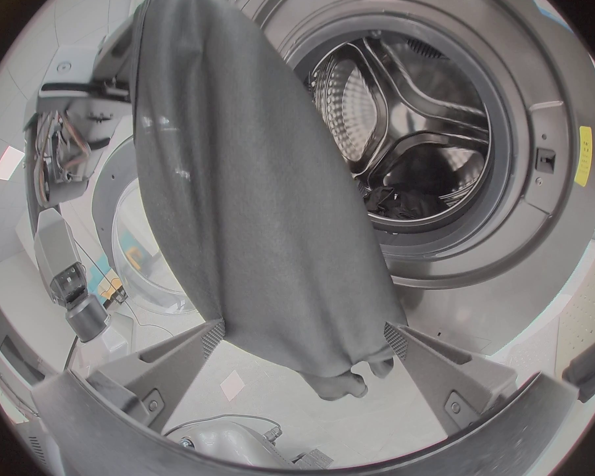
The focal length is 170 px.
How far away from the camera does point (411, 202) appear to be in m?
0.328

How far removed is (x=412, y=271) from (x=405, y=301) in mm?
114

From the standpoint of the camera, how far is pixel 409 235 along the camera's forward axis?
26.4cm

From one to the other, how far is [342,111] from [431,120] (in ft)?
0.787

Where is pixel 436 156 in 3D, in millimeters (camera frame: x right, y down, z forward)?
(350, -206, 329)

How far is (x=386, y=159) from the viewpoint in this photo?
0.420 m

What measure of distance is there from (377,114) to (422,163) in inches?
6.86

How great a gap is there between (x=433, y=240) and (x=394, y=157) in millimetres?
310

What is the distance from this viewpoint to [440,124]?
0.856 ft

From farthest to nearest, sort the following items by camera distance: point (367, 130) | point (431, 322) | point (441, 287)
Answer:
point (367, 130), point (431, 322), point (441, 287)

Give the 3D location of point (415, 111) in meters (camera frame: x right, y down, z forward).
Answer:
(0.259, -0.281, 0.276)

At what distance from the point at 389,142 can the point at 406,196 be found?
0.506 ft

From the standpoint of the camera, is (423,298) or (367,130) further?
(367,130)

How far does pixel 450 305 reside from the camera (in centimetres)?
23.7

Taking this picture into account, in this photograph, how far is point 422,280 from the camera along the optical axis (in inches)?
10.06

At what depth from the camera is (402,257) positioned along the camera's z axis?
9.80 inches

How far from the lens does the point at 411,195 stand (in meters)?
0.340

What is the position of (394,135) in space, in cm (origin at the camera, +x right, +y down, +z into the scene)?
(23.9, -25.5, 35.0)

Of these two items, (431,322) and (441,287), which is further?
(431,322)

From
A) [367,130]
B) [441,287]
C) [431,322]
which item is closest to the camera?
[441,287]

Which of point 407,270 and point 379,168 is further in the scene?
point 379,168

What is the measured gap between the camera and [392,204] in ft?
1.207

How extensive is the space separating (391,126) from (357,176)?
7.96 inches
